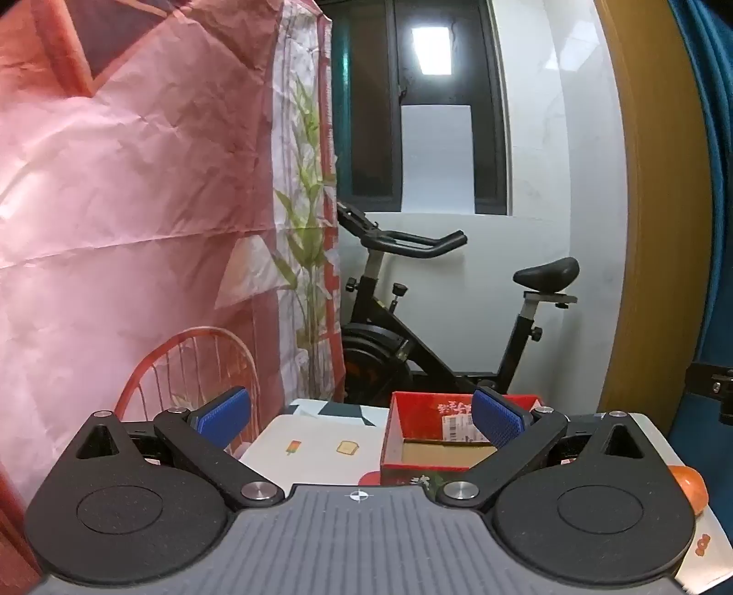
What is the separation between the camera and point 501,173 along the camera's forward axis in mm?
1387

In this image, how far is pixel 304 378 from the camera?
95.2 centimetres

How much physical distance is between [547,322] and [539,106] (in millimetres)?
969

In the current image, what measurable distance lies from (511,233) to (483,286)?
26.4 cm

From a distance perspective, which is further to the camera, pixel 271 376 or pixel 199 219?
pixel 271 376

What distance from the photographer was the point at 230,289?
0.592 meters

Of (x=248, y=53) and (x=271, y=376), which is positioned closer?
(x=248, y=53)

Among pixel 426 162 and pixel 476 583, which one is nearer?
pixel 476 583

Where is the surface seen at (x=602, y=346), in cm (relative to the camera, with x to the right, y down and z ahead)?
(78.4, 12.2, 91.1)

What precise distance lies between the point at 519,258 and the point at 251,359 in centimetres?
116.7

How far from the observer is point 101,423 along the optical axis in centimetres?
7.5

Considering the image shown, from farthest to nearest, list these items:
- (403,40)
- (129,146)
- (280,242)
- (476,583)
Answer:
(403,40), (280,242), (129,146), (476,583)

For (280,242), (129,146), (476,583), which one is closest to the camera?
(476,583)

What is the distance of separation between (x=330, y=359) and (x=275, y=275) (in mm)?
425

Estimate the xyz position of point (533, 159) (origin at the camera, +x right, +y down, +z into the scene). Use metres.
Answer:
(0.730, -0.639, 1.225)

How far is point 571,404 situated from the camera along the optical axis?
3.697 ft

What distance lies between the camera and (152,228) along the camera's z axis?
39.5cm

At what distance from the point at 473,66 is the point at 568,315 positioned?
4.151 ft

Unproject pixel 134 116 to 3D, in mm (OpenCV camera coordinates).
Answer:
(-295, -250, 320)

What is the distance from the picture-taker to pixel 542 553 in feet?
0.127

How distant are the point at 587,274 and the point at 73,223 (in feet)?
4.650

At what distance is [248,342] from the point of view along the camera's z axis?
664mm

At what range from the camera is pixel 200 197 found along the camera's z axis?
1.593ft
